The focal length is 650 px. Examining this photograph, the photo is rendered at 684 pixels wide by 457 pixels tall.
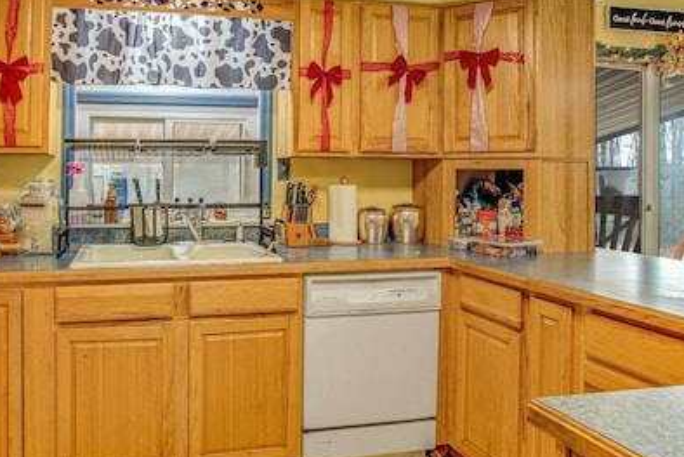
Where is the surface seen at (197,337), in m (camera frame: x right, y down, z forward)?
(-0.57, 0.43, 2.54)

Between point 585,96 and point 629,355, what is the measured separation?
157cm

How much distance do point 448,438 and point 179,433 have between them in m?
1.15

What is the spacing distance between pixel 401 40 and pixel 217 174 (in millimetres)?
1128

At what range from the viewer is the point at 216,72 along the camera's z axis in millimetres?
2985

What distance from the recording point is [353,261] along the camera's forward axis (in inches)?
106

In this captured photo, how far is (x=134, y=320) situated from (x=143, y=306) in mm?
62

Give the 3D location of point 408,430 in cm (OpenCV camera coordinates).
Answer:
(28, 85, 282)

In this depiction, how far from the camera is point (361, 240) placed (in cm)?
333

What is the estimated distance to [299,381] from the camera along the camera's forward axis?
8.79ft

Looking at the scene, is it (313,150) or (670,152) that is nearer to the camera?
(313,150)

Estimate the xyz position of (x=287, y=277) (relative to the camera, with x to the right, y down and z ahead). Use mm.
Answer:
(-226, 196, 2646)

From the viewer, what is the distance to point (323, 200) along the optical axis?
338cm

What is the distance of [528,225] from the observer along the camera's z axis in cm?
310

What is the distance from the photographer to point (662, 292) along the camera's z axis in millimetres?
2045

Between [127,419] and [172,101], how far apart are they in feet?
4.99

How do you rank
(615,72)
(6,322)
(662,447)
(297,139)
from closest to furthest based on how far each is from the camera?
(662,447)
(6,322)
(297,139)
(615,72)

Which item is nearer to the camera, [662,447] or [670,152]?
[662,447]

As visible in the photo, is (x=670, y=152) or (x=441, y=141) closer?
(x=441, y=141)

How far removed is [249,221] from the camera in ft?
10.7

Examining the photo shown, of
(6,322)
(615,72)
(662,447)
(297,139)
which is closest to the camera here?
(662,447)

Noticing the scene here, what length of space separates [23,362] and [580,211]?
2512mm

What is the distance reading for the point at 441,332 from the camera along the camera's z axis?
2855 millimetres
